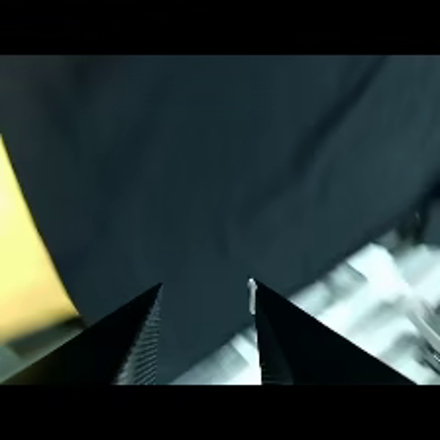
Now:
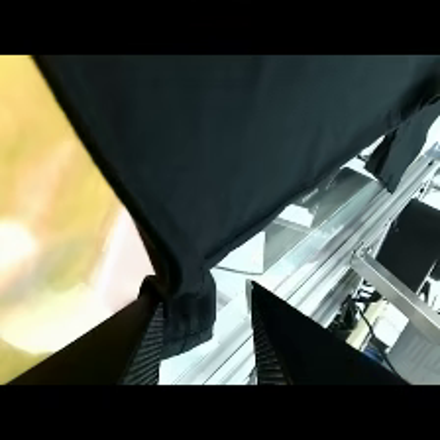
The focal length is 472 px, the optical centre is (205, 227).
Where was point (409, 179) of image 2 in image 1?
out of view
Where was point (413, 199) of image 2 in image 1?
out of view
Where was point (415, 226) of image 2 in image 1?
out of view
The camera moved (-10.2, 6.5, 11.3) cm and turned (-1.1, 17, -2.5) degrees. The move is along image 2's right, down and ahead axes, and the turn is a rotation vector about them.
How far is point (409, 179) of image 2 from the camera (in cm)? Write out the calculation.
Same point in image 1: out of view, so can't triangulate
Depth ≈ 67.1 cm
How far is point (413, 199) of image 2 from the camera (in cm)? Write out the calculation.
Same point in image 1: out of view, so can't triangulate
Depth ≈ 67.2 cm
